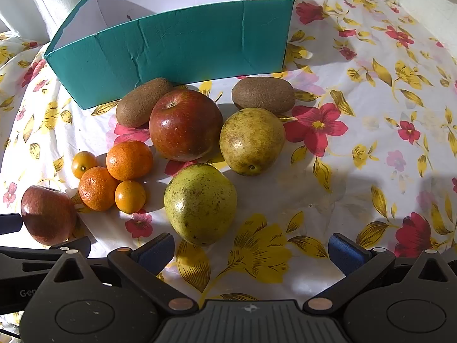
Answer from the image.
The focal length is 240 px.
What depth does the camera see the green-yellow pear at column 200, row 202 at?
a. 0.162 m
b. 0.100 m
a
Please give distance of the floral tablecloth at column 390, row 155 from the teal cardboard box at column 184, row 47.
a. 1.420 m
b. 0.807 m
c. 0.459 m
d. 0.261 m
d
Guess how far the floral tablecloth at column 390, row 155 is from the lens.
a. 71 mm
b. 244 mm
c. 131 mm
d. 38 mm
b
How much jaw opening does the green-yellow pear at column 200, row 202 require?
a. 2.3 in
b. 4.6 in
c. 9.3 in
a
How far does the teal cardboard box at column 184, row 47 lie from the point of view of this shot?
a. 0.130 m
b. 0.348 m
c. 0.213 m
c
